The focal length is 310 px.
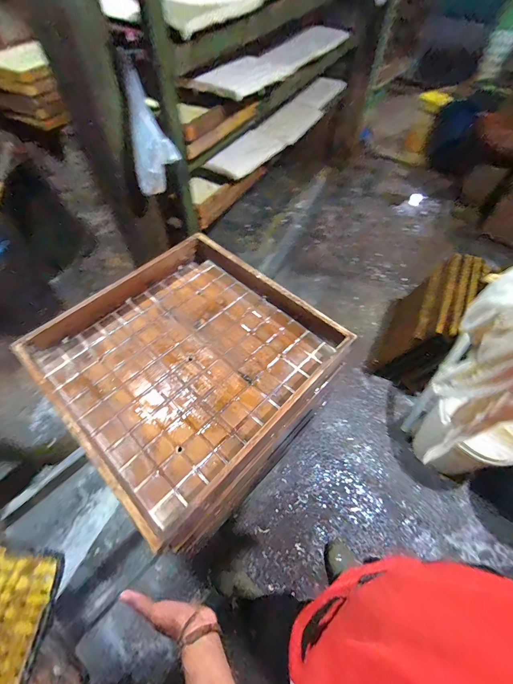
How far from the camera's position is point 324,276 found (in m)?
2.318

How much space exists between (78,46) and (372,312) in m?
1.865

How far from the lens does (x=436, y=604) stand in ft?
0.992

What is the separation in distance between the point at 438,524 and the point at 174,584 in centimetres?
110.0

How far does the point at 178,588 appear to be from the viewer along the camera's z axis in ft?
3.753

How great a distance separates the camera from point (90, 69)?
1030 mm

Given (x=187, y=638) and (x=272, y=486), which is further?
(x=272, y=486)

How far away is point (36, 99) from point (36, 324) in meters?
1.435

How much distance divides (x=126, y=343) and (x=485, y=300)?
743 millimetres

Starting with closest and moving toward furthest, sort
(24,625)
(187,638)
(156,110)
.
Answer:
(187,638), (24,625), (156,110)

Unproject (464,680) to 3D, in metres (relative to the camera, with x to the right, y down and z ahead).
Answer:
(0.146, 0.239, 0.215)

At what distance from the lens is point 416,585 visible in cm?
36.2

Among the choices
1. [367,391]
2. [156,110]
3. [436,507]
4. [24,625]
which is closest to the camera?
[24,625]

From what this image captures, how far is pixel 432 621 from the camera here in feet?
0.915

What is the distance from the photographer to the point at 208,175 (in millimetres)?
1665

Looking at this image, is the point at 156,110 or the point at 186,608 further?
the point at 156,110

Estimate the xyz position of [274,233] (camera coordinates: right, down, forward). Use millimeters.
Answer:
(148, -879, 2481)

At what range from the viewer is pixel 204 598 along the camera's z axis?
3.741 feet

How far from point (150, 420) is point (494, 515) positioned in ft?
5.007

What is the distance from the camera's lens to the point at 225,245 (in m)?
2.438

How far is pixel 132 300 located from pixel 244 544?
1.062m

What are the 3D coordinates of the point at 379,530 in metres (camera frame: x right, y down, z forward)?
(0.514, 0.787, 1.275)
